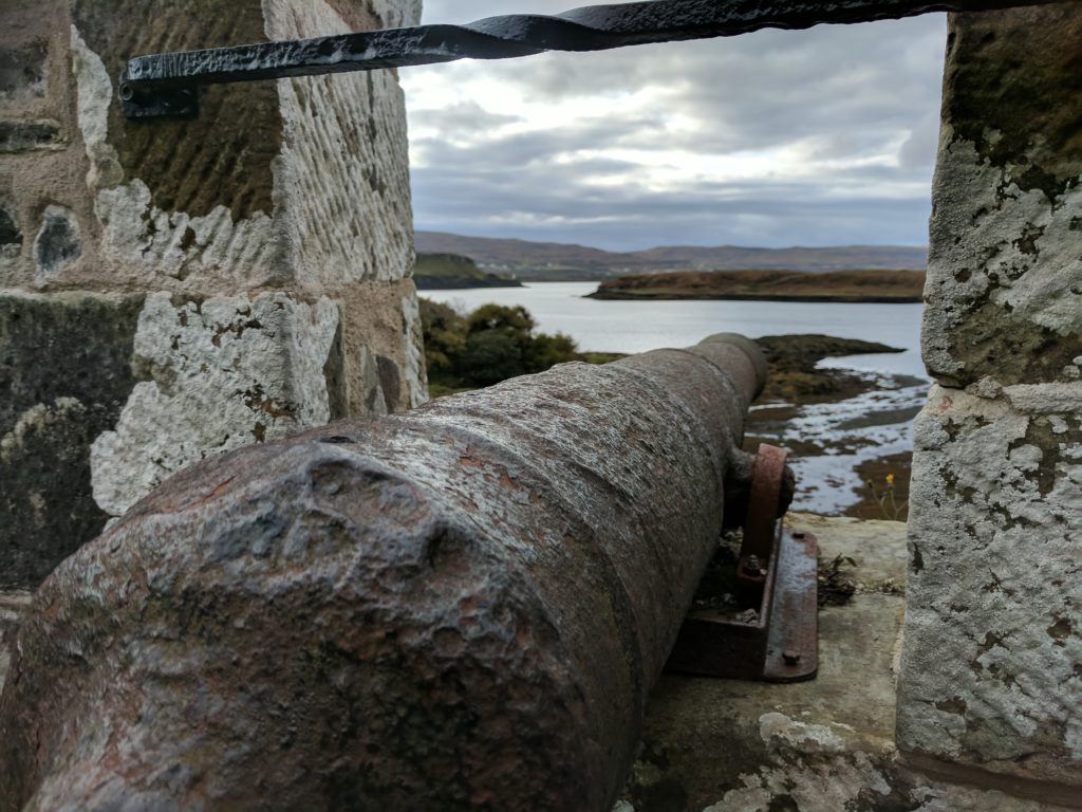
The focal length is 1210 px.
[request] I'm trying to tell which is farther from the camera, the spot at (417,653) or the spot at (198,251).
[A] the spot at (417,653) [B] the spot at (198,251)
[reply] [B] the spot at (198,251)
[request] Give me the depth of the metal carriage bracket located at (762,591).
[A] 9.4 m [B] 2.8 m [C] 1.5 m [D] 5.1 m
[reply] [C] 1.5 m
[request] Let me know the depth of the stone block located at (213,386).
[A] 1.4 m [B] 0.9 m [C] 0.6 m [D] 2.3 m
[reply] [A] 1.4 m
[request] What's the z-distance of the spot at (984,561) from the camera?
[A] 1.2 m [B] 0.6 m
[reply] [A] 1.2 m
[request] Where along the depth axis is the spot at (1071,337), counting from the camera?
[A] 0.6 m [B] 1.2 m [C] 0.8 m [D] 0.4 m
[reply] [B] 1.2 m
